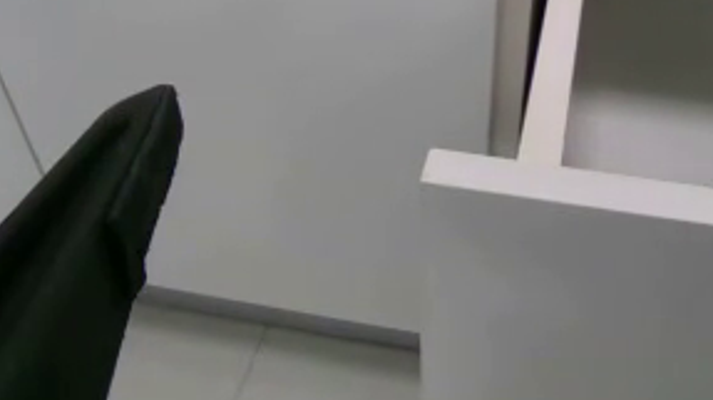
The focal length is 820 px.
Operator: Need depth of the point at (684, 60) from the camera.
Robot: Roughly 0.583 meters from the viewpoint.
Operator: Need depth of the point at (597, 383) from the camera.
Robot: Roughly 0.311 meters from the viewpoint.
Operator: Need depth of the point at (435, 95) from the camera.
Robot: Roughly 0.541 meters from the viewpoint.
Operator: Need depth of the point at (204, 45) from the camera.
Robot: Roughly 0.565 meters from the viewpoint.
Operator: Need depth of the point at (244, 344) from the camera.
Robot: Roughly 0.850 meters from the viewpoint.
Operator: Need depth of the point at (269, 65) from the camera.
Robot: Roughly 0.561 meters from the viewpoint.
